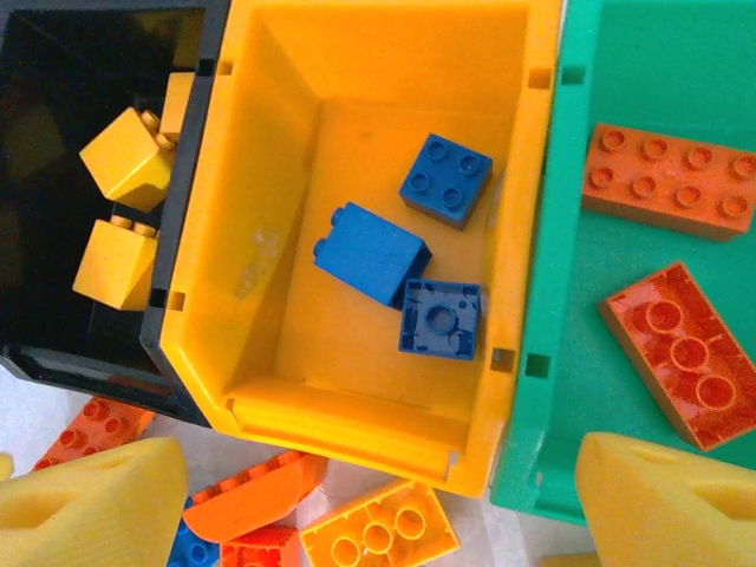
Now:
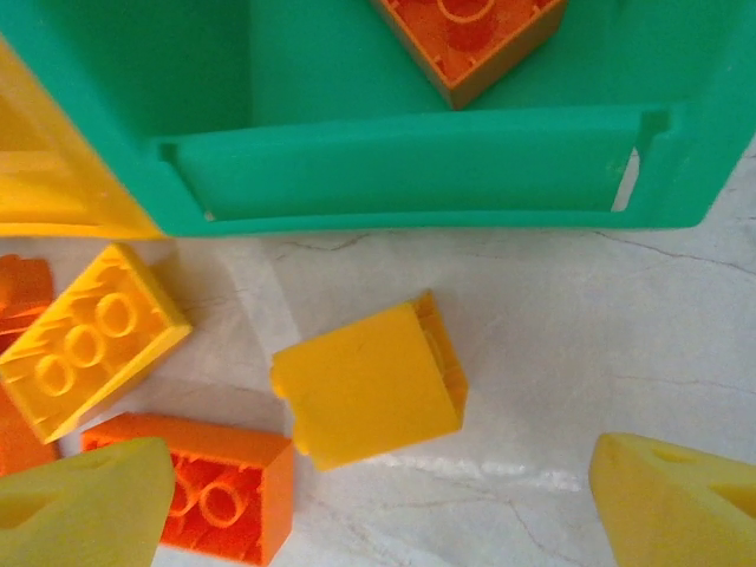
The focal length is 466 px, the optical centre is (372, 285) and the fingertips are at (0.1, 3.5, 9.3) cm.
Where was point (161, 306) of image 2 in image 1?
[451, 528]
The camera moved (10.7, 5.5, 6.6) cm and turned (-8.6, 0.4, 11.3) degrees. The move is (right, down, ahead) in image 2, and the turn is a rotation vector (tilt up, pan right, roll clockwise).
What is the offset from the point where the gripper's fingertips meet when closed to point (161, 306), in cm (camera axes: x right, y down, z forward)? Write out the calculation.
Match in image 1: (451, 528)
Lens distortion: small
Corrected for the turn = (451, 528) rotated by (8.6, -0.4, -11.3) degrees = (480, 427)
Disparity in x = 480 - 161 = 319 px
Pixels from centre = 480 - 372 = 108 px
Depth = (focal length × move right - pixels from centre × move ahead) / disparity = (466 × 10.7 - 108 × 6.6) / 319 = (4986.2 - 712.8) / 319 = 4273.4 / 319 = 13.4 cm
Right of the camera = (x - centre x) × depth / focal length = (161 - 372) × 13.4 / 466 = -6.1 cm
Down from the camera = (y - centre y) × depth / focal length = (306 - 285) × 13.4 / 466 = 0.6 cm
Offset = (right, down, depth) - fingertips = (-6.1, 0.6, 13.4) - (0.1, 3.5, 9.3) = (-6.2, -2.9, 4.1) cm
Between the fingers? no
